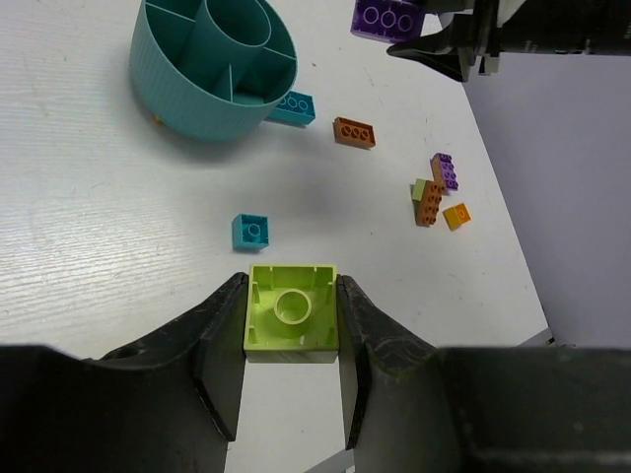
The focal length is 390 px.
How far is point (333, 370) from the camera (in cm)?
43.1
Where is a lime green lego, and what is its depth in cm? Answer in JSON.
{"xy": [292, 315], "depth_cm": 14.5}
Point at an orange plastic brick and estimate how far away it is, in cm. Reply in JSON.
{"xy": [353, 133], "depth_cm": 53.9}
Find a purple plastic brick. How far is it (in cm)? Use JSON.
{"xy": [382, 20], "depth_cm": 33.8}
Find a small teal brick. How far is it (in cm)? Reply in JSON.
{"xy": [250, 234], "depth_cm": 39.4}
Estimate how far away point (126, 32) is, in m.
0.401
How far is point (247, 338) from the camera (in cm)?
13.1
